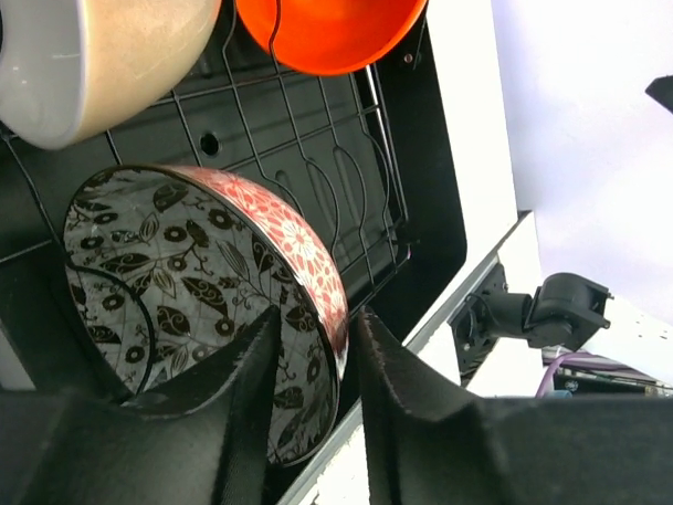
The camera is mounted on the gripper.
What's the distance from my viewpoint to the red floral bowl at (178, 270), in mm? Around 185 mm.
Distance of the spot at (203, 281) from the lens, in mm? Around 189 mm.
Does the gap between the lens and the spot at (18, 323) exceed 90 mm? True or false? True.
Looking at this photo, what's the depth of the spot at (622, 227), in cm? Around 74.5 cm.
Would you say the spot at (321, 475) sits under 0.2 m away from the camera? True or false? False.
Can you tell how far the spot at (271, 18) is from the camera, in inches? Around 9.7 in.
